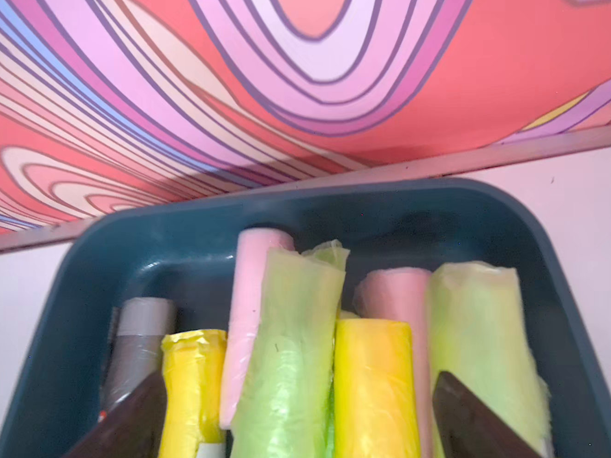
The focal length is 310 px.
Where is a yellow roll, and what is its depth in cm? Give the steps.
Position in the image: (376, 425)
Endpoints: (334, 404), (415, 404)
Span in the image = 415 - 334 = 81 px
Physical span ≈ 4.2 cm
Distance from the camera = focal length × physical span / span in the image = 310 × 4.2 / 81 = 16.1 cm
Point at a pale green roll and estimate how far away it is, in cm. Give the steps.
Position in the image: (281, 418)
Endpoints: (249, 362), (331, 372)
Span in the image = √((331 - 249)² + (372 - 362)²) = 83 px
Physical span ≈ 4.5 cm
Distance from the camera = focal length × physical span / span in the image = 310 × 4.5 / 83 = 16.8 cm
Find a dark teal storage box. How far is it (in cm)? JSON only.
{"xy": [158, 251], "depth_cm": 29.9}
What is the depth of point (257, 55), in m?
0.23
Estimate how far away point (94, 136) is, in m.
0.28
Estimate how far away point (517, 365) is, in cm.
14.8
